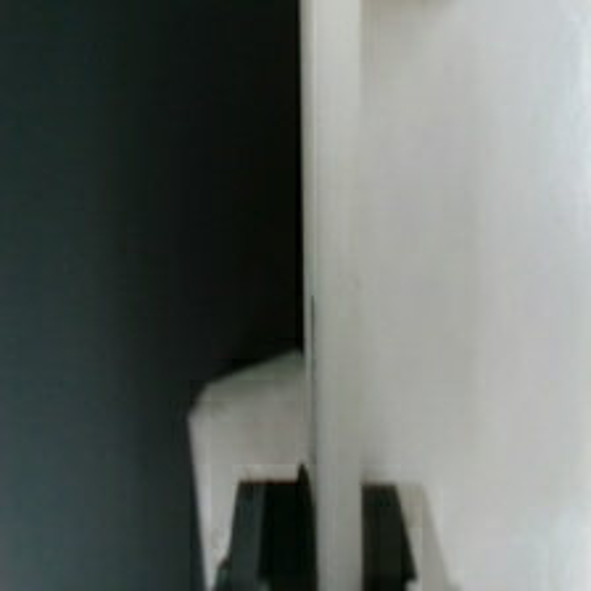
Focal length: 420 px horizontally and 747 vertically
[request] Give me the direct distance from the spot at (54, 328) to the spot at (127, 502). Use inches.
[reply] 1.5 inches
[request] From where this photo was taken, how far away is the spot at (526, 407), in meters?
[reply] 0.129 meters
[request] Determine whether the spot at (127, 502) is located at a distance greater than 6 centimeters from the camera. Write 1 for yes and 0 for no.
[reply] 1
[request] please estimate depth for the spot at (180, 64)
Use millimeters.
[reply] 134 millimeters
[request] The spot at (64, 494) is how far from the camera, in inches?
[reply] 5.2 inches
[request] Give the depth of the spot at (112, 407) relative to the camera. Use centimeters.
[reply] 13.2 centimeters
